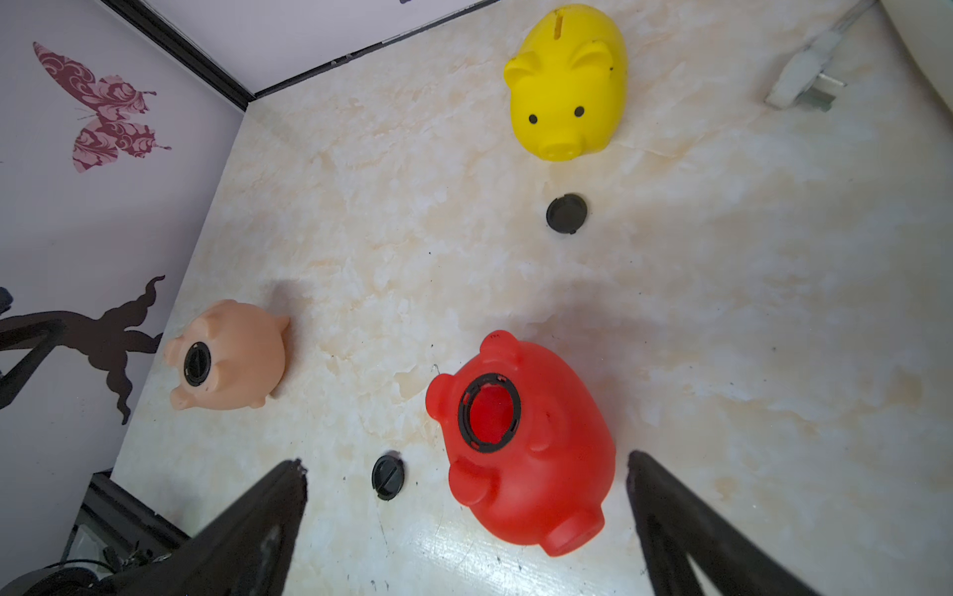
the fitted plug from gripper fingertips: 39 cm.
